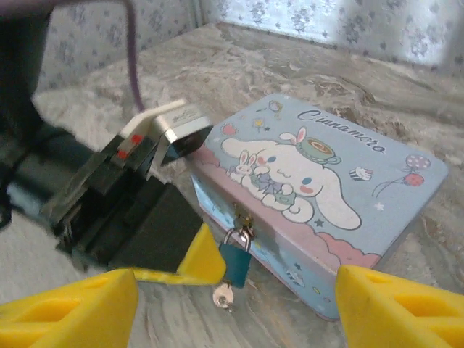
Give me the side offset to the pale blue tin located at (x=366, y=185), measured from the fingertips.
Approximately 0.092m to the right.
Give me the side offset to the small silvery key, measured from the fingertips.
Approximately 0.007m to the left.
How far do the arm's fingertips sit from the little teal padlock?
0.104m in a straight line.
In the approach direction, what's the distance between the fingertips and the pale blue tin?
0.103m.
